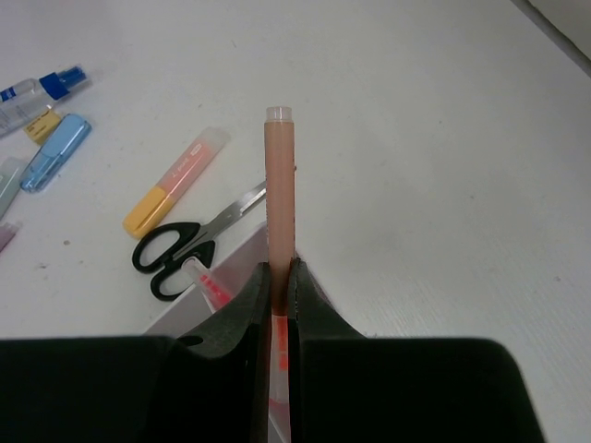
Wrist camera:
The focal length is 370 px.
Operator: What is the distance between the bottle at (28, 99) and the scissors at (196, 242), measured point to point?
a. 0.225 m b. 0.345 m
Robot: a.
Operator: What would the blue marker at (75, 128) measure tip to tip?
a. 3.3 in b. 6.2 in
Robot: a.
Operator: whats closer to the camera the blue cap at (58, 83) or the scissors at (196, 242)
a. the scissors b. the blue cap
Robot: a.
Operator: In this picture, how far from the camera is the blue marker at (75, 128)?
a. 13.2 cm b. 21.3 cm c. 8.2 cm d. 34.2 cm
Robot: d.
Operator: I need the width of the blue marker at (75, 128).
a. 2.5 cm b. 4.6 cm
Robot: a.
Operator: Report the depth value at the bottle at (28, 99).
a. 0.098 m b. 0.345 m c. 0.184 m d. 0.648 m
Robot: b.
